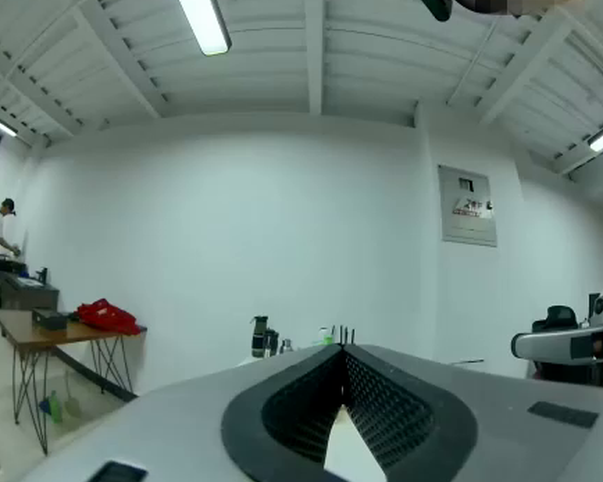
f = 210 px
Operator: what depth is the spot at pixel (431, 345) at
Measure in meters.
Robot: 1.056 meters
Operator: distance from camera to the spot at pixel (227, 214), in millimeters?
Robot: 1568 millimeters
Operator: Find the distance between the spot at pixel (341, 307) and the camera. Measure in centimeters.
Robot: 133.6 centimeters
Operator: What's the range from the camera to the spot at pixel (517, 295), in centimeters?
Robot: 99.7 centimeters
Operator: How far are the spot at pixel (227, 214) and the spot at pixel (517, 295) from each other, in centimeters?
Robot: 223.9 centimeters
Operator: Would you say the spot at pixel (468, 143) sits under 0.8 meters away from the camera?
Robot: No
